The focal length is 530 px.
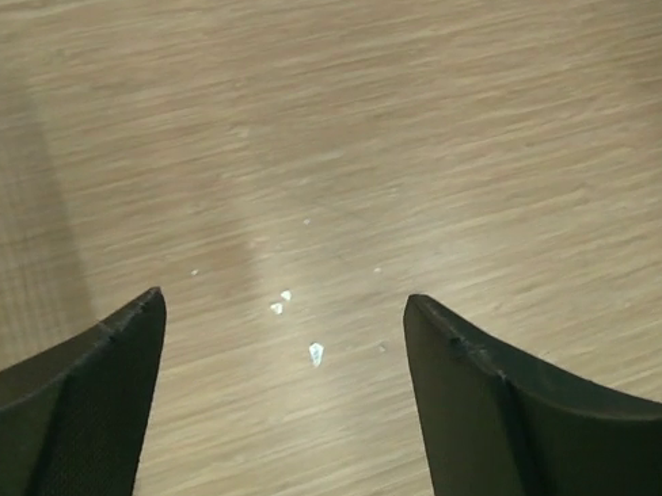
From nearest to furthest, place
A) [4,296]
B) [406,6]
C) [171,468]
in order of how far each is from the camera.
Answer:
[4,296]
[171,468]
[406,6]

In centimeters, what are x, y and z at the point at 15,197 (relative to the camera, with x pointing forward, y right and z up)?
(31.6, -19.5, 3.1)

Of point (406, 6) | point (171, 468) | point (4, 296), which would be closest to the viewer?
point (4, 296)

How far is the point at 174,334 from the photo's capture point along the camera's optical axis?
1.117 feet

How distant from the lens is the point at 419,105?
1.235ft

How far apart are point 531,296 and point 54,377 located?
36.9 cm

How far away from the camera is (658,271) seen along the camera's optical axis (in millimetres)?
425

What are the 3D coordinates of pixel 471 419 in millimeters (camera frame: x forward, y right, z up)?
(100, 26, -31)

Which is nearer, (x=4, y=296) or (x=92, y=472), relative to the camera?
(x=92, y=472)

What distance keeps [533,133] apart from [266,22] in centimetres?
20.9

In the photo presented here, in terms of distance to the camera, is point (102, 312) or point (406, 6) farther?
point (406, 6)

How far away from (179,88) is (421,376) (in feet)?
0.89

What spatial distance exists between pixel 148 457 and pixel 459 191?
276mm

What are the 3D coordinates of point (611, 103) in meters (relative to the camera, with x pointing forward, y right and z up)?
(0.412, 0.213, 0.110)

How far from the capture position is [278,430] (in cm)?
35.8

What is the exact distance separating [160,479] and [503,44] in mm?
384

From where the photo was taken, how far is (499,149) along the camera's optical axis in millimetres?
391

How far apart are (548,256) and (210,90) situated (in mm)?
270

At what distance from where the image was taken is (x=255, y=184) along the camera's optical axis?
351mm

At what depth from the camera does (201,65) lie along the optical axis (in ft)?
1.12

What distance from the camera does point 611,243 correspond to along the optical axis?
0.41 metres

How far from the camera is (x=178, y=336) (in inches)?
13.42

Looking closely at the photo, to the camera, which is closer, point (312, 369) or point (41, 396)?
point (41, 396)
